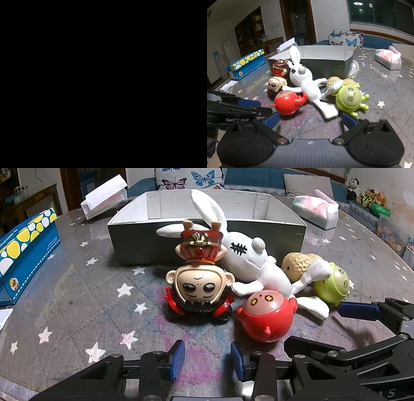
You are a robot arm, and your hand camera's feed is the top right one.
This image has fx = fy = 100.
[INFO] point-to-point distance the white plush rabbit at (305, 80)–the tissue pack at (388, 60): 13in
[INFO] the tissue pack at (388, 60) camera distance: 10in
